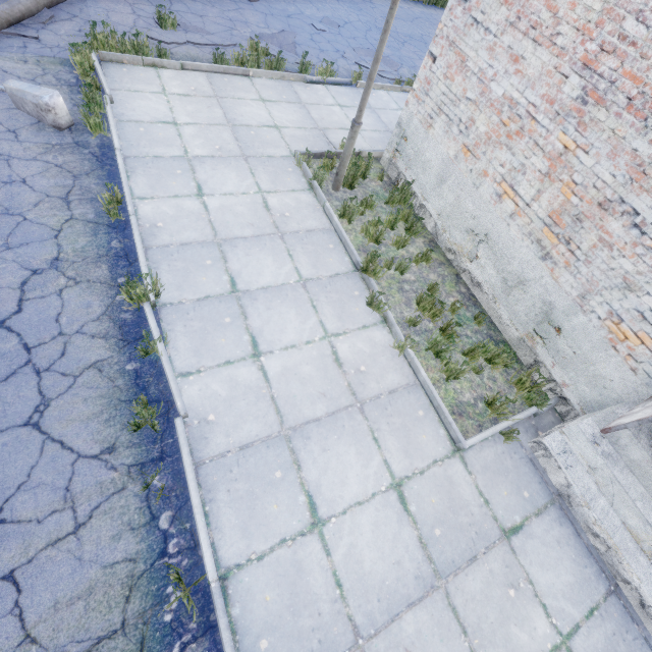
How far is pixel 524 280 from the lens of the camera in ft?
16.3

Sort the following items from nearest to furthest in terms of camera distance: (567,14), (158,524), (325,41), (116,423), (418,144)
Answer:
(158,524), (116,423), (567,14), (418,144), (325,41)

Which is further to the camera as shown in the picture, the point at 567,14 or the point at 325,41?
the point at 325,41

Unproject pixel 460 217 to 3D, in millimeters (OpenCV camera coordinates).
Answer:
(2368, -1903, 5719)

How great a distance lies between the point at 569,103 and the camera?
3.98 meters

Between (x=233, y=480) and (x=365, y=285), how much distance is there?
3.32m

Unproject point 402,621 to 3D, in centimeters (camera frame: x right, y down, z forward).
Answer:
(74, 283, 312)

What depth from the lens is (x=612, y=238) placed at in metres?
3.90

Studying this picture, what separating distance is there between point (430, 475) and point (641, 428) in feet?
8.71

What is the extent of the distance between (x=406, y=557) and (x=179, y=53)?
10390mm

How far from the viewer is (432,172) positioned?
6.05m

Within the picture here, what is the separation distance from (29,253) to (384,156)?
6.46 meters

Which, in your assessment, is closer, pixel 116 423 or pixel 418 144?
pixel 116 423

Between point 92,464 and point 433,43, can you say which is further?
point 433,43

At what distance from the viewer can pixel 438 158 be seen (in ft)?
19.2

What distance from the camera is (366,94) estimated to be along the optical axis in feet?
15.6

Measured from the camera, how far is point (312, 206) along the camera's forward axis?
5.90 m

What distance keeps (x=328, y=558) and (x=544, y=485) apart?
3.01 metres

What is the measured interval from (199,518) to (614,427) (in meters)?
4.14

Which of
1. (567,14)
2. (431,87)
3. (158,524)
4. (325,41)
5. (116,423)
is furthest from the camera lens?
(325,41)

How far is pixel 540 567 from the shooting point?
3.71 m

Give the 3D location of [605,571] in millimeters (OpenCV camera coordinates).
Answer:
(3332, 2920, 3885)

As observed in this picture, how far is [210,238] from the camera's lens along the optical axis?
16.1ft
